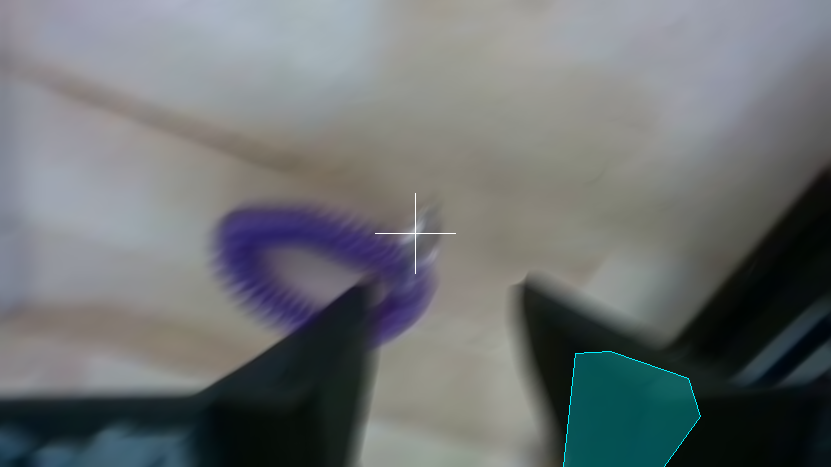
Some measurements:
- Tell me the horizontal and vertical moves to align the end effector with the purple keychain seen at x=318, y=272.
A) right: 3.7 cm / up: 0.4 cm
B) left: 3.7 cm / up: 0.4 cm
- B)
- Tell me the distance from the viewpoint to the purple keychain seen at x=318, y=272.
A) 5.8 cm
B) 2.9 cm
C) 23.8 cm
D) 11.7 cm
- D)
